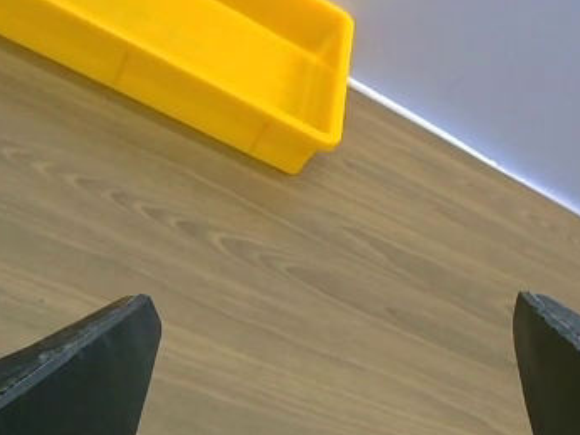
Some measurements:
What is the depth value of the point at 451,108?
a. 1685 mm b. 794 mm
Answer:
b
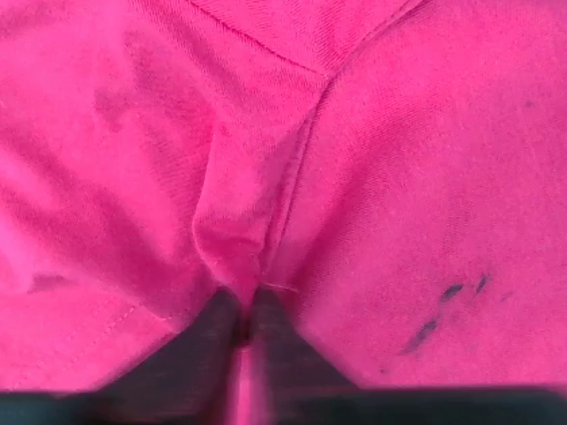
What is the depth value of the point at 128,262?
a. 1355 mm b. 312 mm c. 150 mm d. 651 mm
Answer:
c
